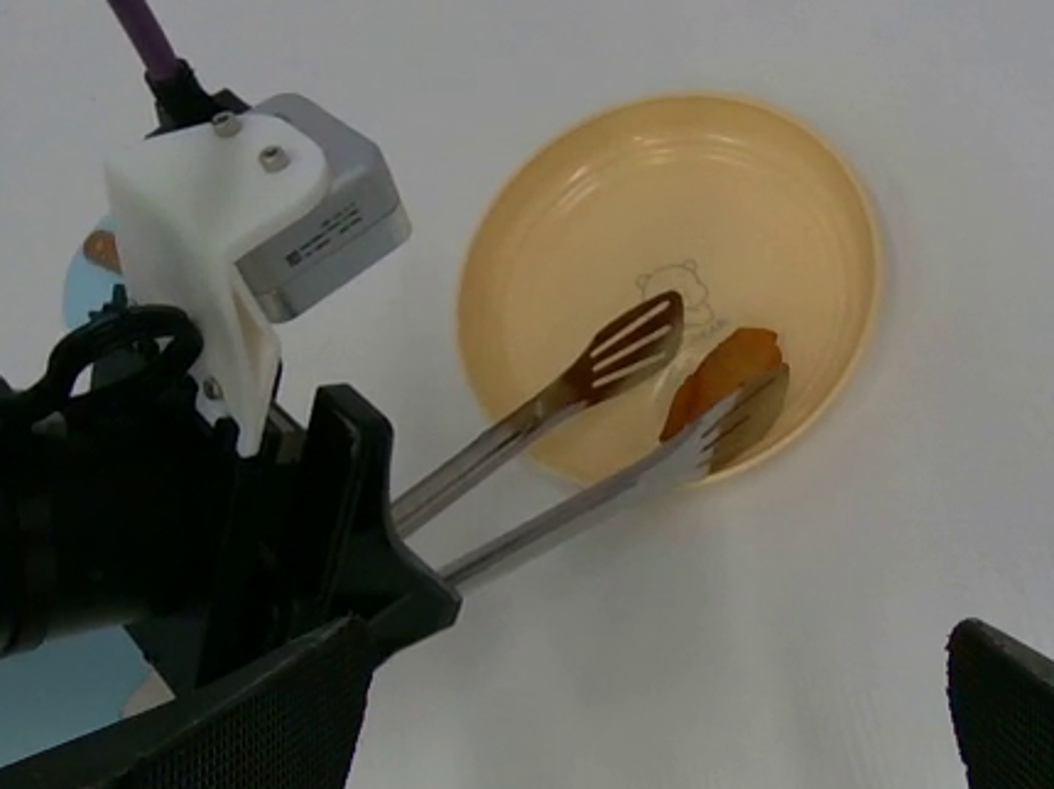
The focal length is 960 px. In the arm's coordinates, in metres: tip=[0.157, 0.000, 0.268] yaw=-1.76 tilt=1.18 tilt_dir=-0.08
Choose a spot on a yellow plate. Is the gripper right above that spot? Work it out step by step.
Yellow plate: at (601, 197)
Where the gripper would land: (810, 729)
Error right in the picture ~ -0.092 m
Error up in the picture ~ 0.256 m
Picture right, in the arm's axes = (cos(yaw), sin(yaw)) = (cos(-1.76), sin(-1.76)) = (-0.188, -0.982)
Picture up, in the arm's axes = (-sin(yaw), cos(yaw)) = (0.982, -0.188)
Move = error right * picture right + error up * picture up = -0.092 * (-0.188, -0.982) + 0.256 * (0.982, -0.188) = (0.269, 0.042) m
Target = tip + move = (0.157, 0.000) + (0.269, 0.042) = (0.426, 0.042) m
Distance to move = sqrt(0.269**2 + 0.042**2) = 0.272 m
Lined up (within 0.02 m)? 0.272 >= 0.02, so no
